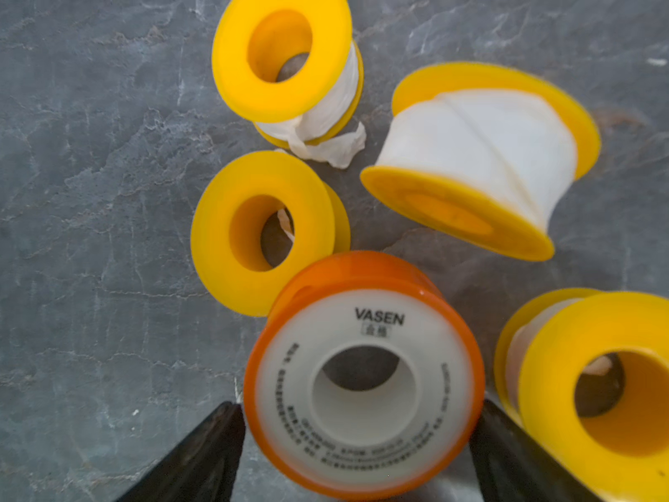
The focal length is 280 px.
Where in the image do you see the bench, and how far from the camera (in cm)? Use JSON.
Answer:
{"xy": [65, 304], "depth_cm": 16.7}

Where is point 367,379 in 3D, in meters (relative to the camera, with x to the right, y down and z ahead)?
(0.014, 0.051, 0.117)

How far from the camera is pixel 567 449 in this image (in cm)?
7.4

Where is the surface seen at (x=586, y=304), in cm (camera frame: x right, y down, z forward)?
(7.4, 1.5, 7.6)

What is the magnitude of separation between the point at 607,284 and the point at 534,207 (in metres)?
0.07

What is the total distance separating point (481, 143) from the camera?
0.199ft

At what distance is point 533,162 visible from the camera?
0.06m

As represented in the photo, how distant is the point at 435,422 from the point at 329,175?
97 mm

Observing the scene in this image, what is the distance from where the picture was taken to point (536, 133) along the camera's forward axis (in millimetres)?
58

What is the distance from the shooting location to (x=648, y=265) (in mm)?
91

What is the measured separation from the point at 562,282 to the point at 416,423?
0.238 feet

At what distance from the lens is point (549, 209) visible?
0.212ft

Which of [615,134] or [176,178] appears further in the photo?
[176,178]

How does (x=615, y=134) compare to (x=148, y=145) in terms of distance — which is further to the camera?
(x=148, y=145)

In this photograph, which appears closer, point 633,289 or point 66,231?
point 633,289

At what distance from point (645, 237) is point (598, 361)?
0.146 ft

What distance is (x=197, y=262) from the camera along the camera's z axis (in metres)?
0.11

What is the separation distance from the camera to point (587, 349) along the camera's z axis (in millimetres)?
75
